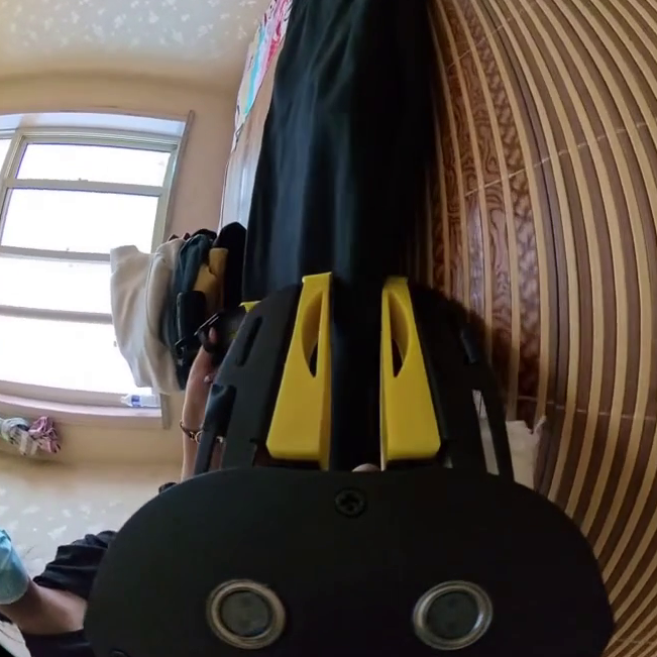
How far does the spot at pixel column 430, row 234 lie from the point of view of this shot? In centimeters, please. about 13.0cm
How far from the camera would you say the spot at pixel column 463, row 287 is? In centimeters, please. about 11.4cm
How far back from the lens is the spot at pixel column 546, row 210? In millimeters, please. about 75mm
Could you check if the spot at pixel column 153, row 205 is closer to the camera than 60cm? no
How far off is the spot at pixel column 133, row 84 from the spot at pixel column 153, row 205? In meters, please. about 0.791m
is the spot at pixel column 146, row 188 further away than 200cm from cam no
